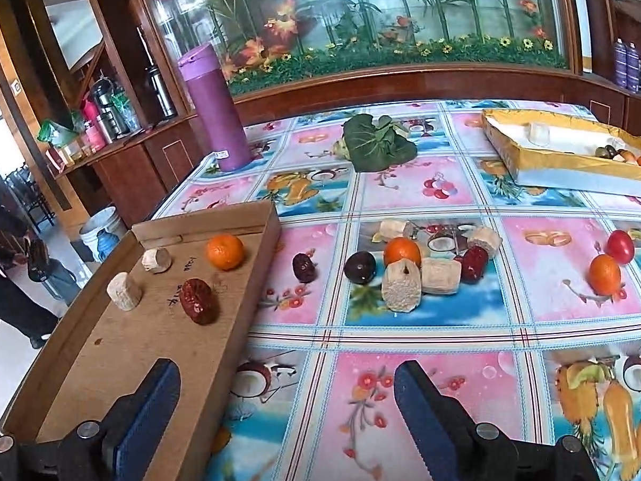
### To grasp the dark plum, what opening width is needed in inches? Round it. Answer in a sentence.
I'd estimate 1 in.

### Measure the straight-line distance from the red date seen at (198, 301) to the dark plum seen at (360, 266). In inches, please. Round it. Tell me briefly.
Approximately 5 in.

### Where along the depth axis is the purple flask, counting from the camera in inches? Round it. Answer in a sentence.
It's 18 in away.

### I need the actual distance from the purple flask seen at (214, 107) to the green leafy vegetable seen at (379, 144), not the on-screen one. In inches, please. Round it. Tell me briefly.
roughly 10 in

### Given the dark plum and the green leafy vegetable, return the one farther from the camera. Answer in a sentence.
The green leafy vegetable lies farther out.

